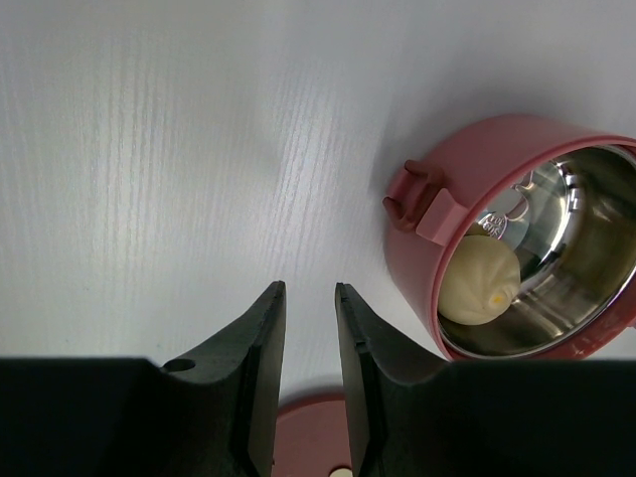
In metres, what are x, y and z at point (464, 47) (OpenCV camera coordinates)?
(0.077, -0.100, 0.206)

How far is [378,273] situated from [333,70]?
127 mm

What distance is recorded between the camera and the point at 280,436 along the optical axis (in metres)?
0.30

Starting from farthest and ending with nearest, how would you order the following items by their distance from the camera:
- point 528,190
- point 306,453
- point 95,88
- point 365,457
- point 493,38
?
point 306,453
point 528,190
point 493,38
point 95,88
point 365,457

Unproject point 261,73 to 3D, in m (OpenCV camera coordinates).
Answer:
(-0.028, -0.080, 0.191)

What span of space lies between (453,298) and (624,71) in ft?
0.55

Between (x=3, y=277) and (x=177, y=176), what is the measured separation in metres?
0.11

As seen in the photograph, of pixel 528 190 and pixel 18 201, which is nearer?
pixel 18 201

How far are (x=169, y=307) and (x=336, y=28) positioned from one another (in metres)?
0.18

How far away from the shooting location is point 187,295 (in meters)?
0.24

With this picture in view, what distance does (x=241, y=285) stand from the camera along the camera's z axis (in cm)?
24.1

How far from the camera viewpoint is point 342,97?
0.669 feet

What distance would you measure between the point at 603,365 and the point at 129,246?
0.22 m

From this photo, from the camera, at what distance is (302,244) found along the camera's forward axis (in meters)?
0.24

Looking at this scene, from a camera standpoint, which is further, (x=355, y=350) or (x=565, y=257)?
(x=565, y=257)

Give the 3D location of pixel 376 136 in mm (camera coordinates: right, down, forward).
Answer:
(33, -56, 217)

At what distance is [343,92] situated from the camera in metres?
0.20

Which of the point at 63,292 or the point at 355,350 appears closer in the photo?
the point at 355,350

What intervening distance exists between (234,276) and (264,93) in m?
0.11

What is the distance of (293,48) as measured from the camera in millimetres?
189

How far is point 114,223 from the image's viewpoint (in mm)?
209

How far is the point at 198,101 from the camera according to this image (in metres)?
0.19

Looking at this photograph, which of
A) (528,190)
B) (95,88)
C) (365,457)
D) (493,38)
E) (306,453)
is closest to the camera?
(365,457)
